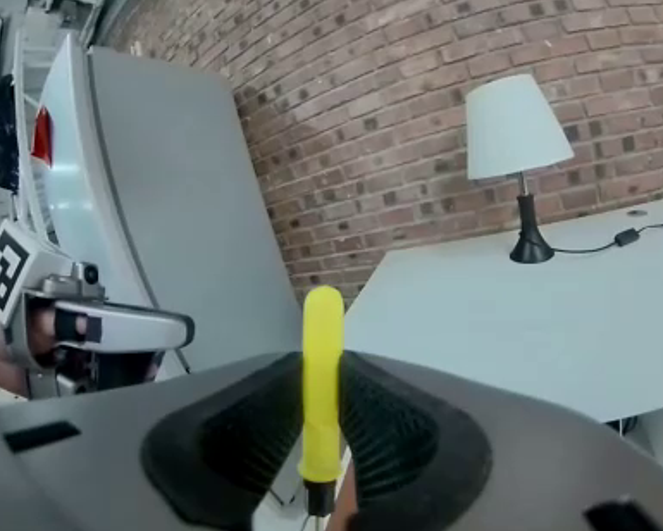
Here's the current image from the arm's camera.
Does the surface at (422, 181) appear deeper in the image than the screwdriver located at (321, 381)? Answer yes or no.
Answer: Yes.
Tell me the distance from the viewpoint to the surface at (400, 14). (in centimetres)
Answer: Roughly 53.8 centimetres.
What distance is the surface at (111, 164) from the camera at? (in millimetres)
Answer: Roughly 440 millimetres.
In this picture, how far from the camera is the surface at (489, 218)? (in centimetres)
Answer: Roughly 68.7 centimetres.
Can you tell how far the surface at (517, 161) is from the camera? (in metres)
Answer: Roughly 0.370 metres.
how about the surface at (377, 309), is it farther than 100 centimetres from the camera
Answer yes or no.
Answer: No.
